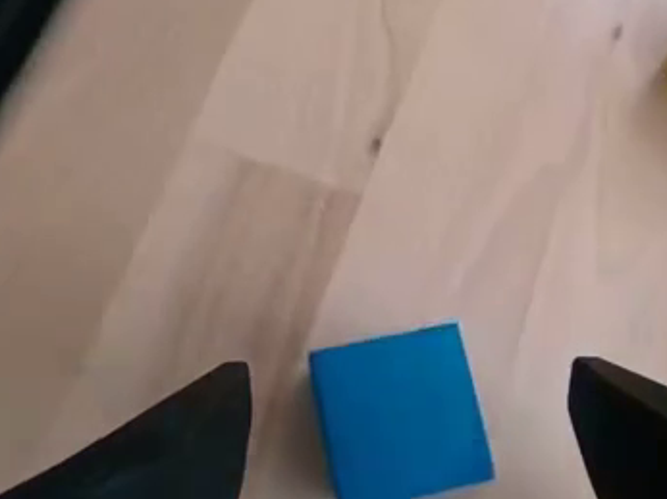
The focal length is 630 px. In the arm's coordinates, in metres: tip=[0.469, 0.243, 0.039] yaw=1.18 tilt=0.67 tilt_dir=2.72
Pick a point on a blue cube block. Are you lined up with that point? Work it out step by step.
Blue cube block: pixel (398, 419)
Spot straight below the gripper: (407, 402)
Gap right in the image ≈ -0.001 m
Gap up in the image ≈ -0.003 m
Image right, in the arm's axes = (cos(yaw), sin(yaw)) = (cos(1.18), sin(1.18)) = (0.381, 0.925)
Image up, in the arm's axes = (-sin(yaw), cos(yaw)) = (-0.925, 0.381)
Move = gap right × image right + gap up × image up = -0.001 × (0.381, 0.925) + (-0.003) × (-0.925, 0.381) = (0.002, -0.002) m
Target = tip + move = (0.469, 0.243) + (0.002, -0.002) = (0.471, 0.241) m
Distance to move = √(0.002² + (-0.002)²) = 0.003 m
Lined up (within 0.02 m)? 0.003 < 0.02, so yes
